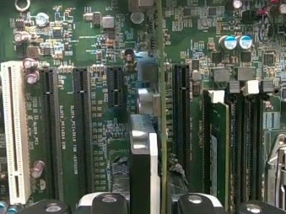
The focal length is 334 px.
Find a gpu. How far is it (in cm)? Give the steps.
Pixel: (145, 193)
Edges: (130, 189), (159, 189)
Size in pixels = 159 - 130 = 29 px
Real size ≈ 1.2 cm
Depth = focal length × real size / size in pixels = 334 × 1.2 / 29 = 13.8 cm
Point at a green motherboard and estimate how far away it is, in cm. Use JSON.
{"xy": [87, 117], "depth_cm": 20.8}
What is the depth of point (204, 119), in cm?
21.0
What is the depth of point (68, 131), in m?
0.210
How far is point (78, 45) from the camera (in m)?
0.206
